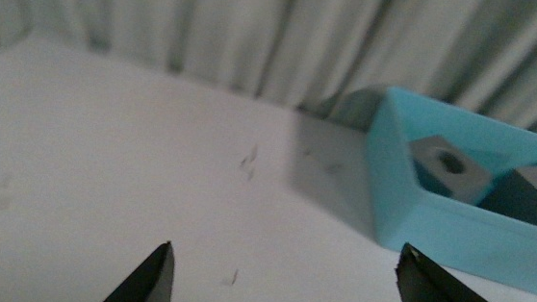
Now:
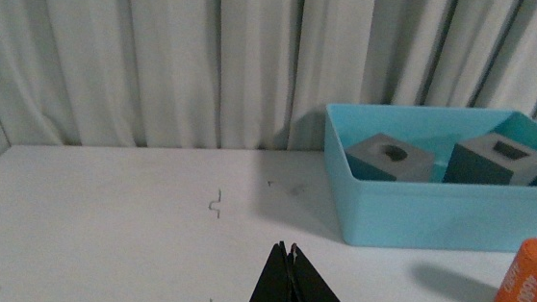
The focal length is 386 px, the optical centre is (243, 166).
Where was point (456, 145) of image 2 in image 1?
[513, 171]
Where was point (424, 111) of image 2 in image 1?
[491, 123]
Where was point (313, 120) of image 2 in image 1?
[366, 97]
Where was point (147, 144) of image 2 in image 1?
[182, 69]
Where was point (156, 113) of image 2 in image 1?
[203, 42]
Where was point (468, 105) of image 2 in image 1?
[529, 127]
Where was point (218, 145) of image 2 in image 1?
[257, 93]
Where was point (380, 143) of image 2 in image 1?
[439, 148]
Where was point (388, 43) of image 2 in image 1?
[479, 39]
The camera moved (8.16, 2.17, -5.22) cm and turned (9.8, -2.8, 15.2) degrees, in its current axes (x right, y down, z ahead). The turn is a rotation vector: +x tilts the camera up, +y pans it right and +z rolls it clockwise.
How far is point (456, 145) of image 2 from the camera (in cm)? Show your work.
In image 1: (513, 171)
Lens distortion: small
Without the rotation = (513, 171) rotated by (-9.8, 2.8, -15.2) degrees = (542, 161)
Disparity in x = 542 - 456 = 86 px
Pixels from centre = 542 - 243 = 299 px
Depth = (focal length * move right - pixels from centre * move ahead) / disparity = (386 * 8.16 - 299 * (-5.22)) / 86 = (3149.76 - (-1560.78)) / 86 = 4710.54 / 86 = 54.8 cm
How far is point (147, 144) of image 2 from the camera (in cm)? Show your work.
In image 1: (182, 69)
Lens distortion: small
Without the rotation = (182, 69) rotated by (-9.8, 2.8, -15.2) degrees = (188, 153)
Disparity in x = 188 - 147 = 41 px
Pixels from centre = 188 - 243 = -55 px
Depth = (focal length * move right - pixels from centre * move ahead) / disparity = (386 * 8.16 - (-55) * (-5.22)) / 41 = (3149.76 - 287.1) / 41 = 2862.66 / 41 = 69.8 cm
